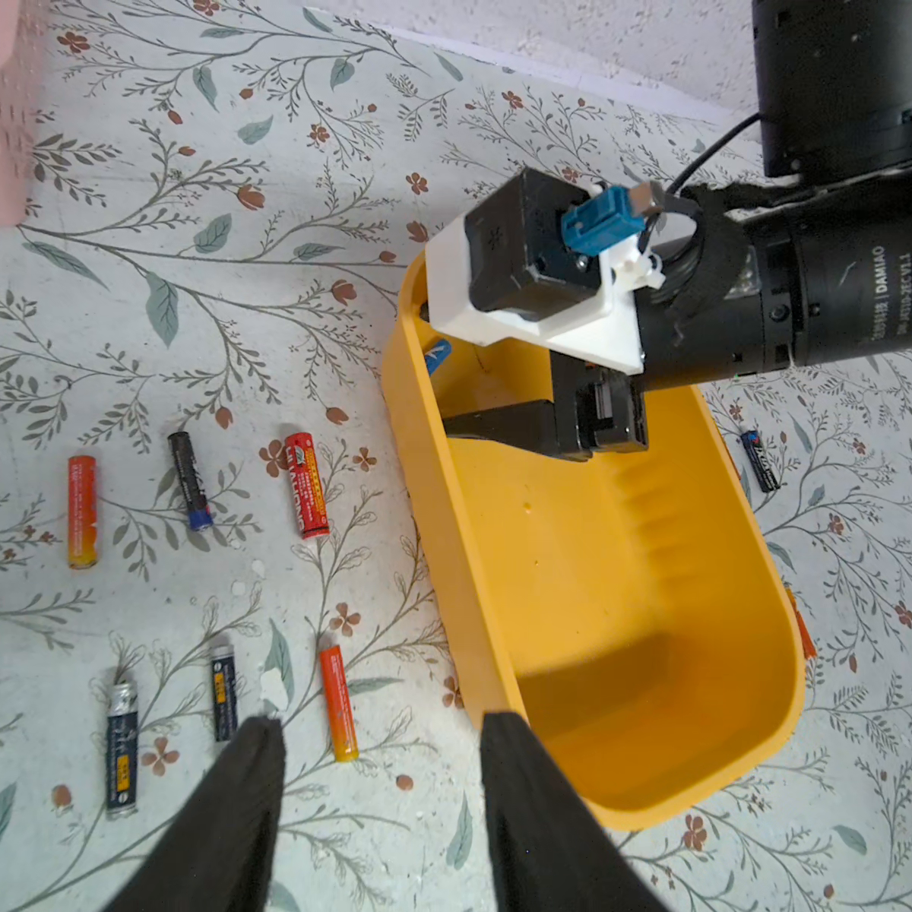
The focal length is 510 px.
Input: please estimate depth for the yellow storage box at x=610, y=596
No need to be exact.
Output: Roughly 285 mm.
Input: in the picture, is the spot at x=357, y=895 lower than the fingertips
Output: Yes.
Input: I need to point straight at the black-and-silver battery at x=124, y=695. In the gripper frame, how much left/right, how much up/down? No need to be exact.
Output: Left 102 mm / down 76 mm.
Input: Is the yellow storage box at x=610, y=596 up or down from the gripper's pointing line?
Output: Down.
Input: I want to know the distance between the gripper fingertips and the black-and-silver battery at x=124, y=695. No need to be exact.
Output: Roughly 146 mm.
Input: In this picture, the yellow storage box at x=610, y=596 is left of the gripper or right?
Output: Right.
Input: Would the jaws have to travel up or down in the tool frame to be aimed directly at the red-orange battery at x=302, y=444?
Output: Down.
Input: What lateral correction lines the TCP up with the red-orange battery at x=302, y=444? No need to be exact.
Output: Left 45 mm.
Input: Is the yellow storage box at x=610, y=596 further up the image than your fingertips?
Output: Yes.
